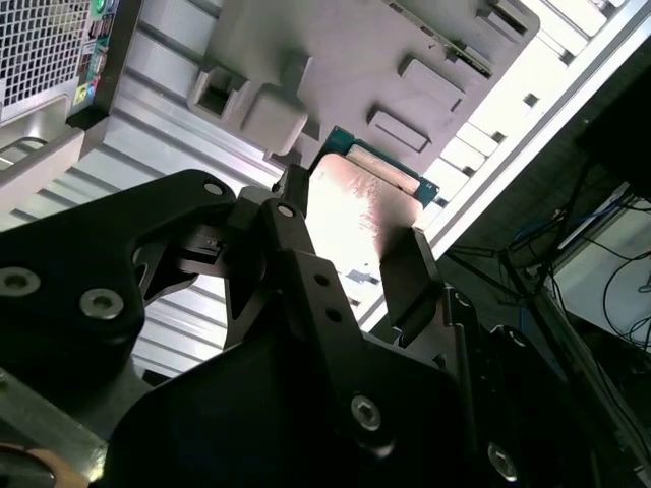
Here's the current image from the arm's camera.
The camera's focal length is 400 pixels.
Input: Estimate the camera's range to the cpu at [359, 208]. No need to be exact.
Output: About 15cm.
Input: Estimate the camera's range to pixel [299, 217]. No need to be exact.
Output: About 11cm.
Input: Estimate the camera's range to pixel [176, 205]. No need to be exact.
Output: About 10cm.
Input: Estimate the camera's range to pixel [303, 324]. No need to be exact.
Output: About 8cm.
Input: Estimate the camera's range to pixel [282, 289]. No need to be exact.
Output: About 9cm.
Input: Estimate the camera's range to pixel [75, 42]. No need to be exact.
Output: About 26cm.
